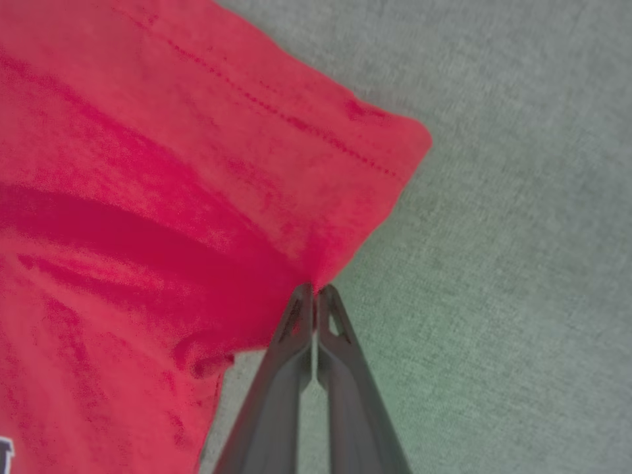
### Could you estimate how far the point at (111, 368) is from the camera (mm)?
About 116 mm from the camera.

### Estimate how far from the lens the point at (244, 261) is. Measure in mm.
It's 112 mm away.

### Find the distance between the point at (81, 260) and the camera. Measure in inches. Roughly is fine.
The point at (81, 260) sits about 4 in away.

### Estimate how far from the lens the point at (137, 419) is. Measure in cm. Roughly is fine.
Somewhere near 12 cm.

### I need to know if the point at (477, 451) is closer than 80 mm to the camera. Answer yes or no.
no

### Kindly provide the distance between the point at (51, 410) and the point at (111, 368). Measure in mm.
They're about 30 mm apart.

